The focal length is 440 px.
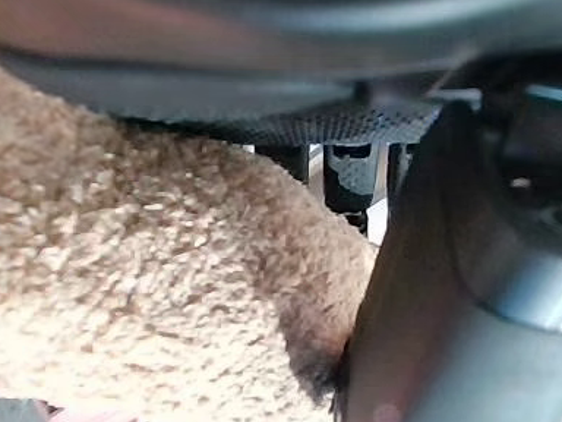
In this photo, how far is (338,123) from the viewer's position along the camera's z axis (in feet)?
0.262

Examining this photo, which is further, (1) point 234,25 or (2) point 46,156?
(2) point 46,156

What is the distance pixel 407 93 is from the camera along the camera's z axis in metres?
0.066

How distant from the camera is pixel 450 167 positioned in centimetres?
6.4

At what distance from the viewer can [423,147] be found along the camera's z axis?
0.230 feet

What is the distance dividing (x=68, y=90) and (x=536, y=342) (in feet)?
0.266

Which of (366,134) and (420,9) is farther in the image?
(366,134)

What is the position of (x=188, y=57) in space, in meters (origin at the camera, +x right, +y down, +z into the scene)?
(-0.012, -0.020, 0.062)

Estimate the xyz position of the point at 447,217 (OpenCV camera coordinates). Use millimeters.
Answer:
(24, 1, 65)

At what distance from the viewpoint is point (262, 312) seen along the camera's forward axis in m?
0.080

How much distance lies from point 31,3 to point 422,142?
0.184ft

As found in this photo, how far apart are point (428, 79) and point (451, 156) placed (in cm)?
1.1

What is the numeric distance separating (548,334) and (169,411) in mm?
67

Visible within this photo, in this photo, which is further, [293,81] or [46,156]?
[46,156]

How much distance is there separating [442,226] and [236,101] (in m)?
0.037

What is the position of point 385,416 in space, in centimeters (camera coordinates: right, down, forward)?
(2.0, 4.1, 8.3)

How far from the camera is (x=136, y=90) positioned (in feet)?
0.234

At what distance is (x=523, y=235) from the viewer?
0.055 metres

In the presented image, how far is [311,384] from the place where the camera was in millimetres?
86

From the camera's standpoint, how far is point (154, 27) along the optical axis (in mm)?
59
